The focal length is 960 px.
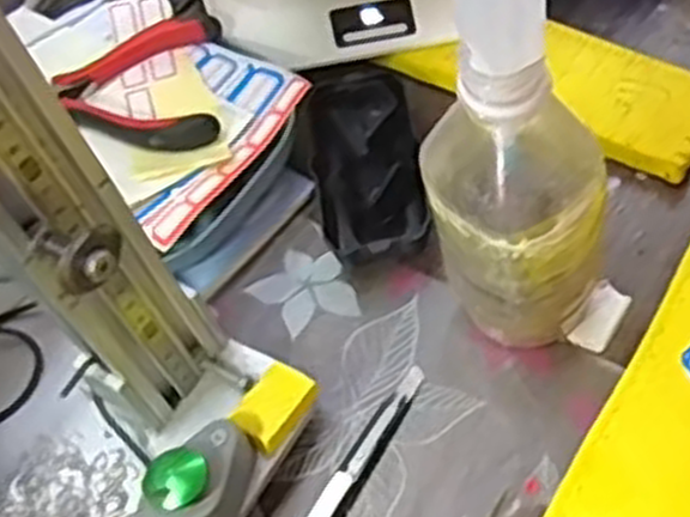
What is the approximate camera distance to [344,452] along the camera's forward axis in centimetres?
42.2

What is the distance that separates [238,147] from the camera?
0.476 m

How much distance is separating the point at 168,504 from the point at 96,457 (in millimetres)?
65

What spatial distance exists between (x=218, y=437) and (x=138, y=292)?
0.064 metres

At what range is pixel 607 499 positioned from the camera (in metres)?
0.378

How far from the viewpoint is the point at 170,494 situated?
374mm

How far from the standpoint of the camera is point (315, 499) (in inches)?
16.27

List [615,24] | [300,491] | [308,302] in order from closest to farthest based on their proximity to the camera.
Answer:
[300,491], [308,302], [615,24]

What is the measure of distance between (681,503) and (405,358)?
0.139 metres

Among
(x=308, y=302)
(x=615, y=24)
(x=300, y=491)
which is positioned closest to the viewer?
(x=300, y=491)

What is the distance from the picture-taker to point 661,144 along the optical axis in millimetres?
463

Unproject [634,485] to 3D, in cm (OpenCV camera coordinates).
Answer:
(11.6, 9.2, 37.7)

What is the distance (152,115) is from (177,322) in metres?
0.135

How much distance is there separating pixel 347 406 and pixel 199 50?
20.2 centimetres

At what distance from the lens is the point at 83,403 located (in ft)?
1.447

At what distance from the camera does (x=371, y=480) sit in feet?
1.365

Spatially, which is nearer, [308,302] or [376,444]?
[376,444]

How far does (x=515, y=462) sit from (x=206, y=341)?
0.142 meters

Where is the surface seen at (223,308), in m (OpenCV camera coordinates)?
(-0.056, 0.023, 0.481)

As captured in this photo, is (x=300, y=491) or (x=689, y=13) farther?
(x=689, y=13)

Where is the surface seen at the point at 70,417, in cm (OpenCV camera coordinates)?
(-11.4, 6.7, 44.0)

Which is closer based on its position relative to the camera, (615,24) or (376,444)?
(376,444)

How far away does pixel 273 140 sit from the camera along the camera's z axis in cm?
48.0
